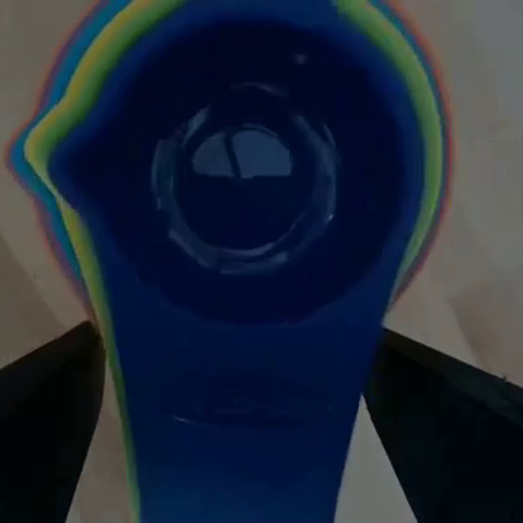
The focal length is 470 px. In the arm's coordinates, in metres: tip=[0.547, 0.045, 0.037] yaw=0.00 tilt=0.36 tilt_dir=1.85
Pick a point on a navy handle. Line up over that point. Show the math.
Navy handle: at (233, 423)
Going straight down, the gripper lands at: (242, 347)
Error right in the picture ≈ -0.002 m
Error up in the picture ≈ -0.013 m
Picture right, in the arm's axes = (cos(yaw), sin(yaw)) = (cos(0.00), sin(0.00)) = (1.000, 0.000)
Picture up, in the arm's axes = (-sin(yaw), cos(yaw)) = (0.000, 1.000)
Move = error right × picture right + error up × picture up = -0.002 × (1.000, 0.000) + (-0.013) × (0.000, 1.000) = (-0.002, -0.013) m
Target = tip + move = (0.547, 0.045) + (-0.002, -0.013) = (0.545, 0.032) m
Length of the move = √((-0.002)² + (-0.013)²) = 0.013 m
Lined up to begin with (within 0.02 m)? 0.013 < 0.02, so yes
